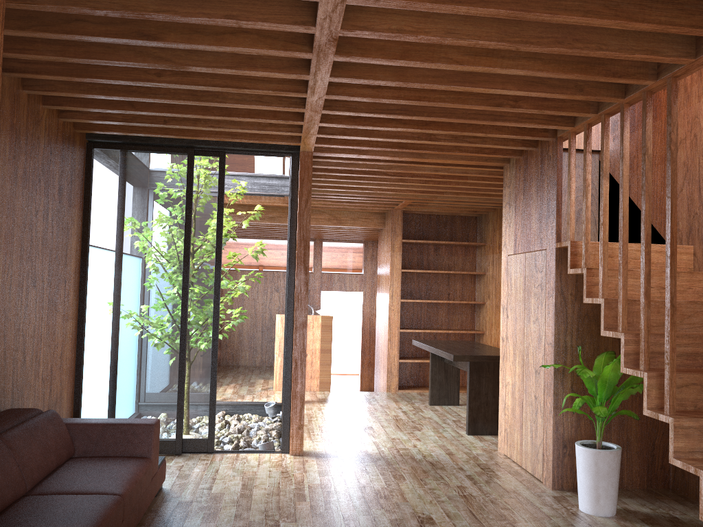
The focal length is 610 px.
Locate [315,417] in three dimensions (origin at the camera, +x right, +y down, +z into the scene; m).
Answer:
(-0.45, 1.47, 5.94)

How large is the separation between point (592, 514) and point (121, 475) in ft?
8.39

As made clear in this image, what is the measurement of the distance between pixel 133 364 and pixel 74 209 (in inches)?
46.7

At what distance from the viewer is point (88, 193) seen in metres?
4.45

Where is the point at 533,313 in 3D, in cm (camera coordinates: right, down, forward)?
(121, 33, 429)

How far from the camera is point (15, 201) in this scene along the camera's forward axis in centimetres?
332

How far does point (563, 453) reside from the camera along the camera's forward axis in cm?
393

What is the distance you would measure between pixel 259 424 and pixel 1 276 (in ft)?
11.0

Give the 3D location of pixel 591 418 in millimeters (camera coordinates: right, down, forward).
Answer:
(1351, 893, 3575)

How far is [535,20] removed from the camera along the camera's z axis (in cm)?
234

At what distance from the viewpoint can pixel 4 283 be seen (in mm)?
3225

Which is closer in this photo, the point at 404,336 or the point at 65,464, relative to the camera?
the point at 65,464

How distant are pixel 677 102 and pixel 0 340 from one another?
11.8 ft

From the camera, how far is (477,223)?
8.24m

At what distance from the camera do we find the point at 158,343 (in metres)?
4.49

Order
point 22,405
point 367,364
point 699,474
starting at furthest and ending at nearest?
point 367,364
point 22,405
point 699,474

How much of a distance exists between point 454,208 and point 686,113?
3.63m

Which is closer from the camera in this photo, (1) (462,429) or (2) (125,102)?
(2) (125,102)

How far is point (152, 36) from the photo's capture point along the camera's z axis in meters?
2.64

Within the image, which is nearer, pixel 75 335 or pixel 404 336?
pixel 75 335

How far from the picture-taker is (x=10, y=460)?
261cm

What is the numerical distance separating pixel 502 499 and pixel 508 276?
5.75 feet

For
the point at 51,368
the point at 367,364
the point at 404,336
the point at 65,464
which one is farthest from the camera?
the point at 367,364
